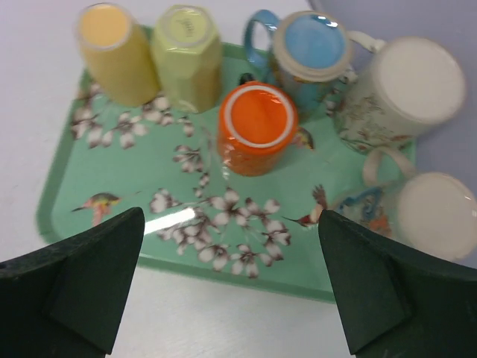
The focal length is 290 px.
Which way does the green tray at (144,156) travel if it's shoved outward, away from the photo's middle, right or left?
left
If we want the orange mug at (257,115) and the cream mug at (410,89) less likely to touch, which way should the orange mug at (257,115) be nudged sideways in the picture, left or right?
left
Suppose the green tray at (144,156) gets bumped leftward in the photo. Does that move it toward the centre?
no
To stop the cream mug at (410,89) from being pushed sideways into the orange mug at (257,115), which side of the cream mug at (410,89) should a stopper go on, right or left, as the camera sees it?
left
